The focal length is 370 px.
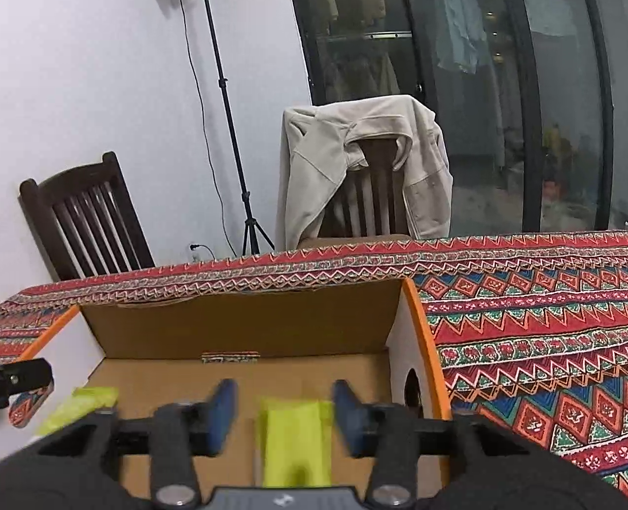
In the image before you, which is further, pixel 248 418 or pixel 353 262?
pixel 353 262

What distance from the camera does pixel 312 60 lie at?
166.2cm

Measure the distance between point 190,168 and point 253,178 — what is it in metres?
0.32

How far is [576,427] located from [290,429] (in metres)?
0.20

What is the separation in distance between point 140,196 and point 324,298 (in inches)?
42.75

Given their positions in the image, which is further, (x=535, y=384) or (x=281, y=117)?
(x=281, y=117)

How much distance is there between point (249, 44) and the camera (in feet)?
4.95

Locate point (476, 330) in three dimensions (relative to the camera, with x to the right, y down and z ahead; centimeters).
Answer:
(15.4, 6.6, 31.5)

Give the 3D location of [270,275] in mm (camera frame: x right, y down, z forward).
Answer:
(-58, 27, 487)

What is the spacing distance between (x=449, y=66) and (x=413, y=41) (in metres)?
0.44

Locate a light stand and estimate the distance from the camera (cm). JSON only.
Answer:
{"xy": [234, 142], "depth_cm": 161.4}

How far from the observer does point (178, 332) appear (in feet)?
1.05

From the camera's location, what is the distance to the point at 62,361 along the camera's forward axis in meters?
0.28

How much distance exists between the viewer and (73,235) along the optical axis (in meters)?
0.79

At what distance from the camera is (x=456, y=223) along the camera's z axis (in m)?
2.14

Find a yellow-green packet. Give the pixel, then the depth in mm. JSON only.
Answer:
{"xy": [294, 443], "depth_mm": 197}

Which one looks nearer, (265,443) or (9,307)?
(265,443)

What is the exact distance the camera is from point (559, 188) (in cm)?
180.7

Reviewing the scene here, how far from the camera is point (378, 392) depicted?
261 millimetres
